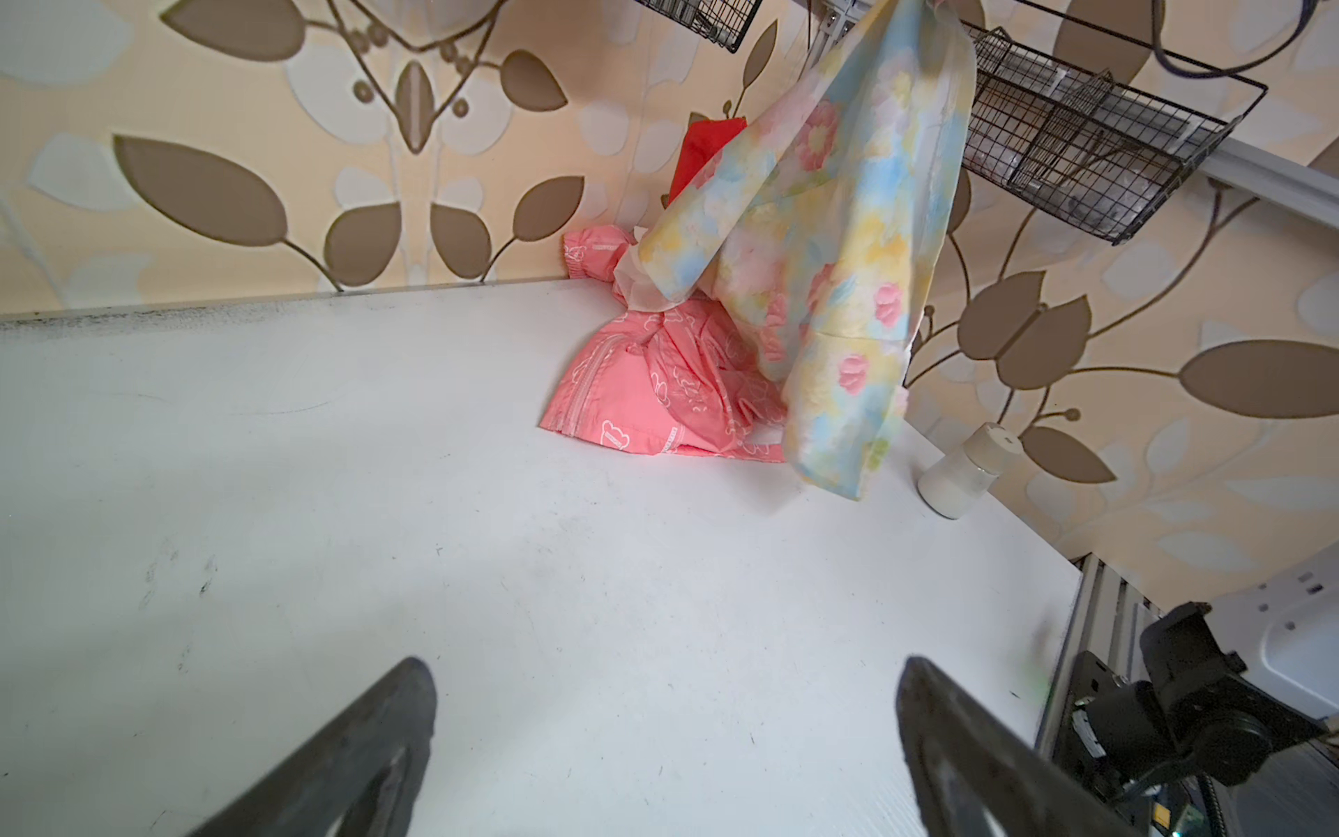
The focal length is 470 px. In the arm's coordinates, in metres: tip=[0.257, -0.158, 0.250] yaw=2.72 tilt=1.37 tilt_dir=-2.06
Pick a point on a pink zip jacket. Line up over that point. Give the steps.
Pink zip jacket: at (637, 391)
Spot straight below the gripper: below the picture
Offset right in the picture ≈ 0.035 m
Offset up in the picture ≈ 0.358 m
Picture right, in the arm's axes = (cos(yaw), sin(yaw)) = (cos(2.72), sin(2.72)) = (-0.912, 0.409)
Picture up, in the arm's axes = (-sin(yaw), cos(yaw)) = (-0.409, -0.912)
Move = offset right × picture right + offset up × picture up = 0.035 × (-0.912, 0.409) + 0.358 × (-0.409, -0.912) = (-0.178, -0.312) m
Target = tip + move = (0.257, -0.158) + (-0.178, -0.312) = (0.079, -0.470) m
Distance to move = √((-0.178)² + (-0.312)²) = 0.359 m
Lined up before the move (within 0.02 m)? 0.359 ≥ 0.02, so no
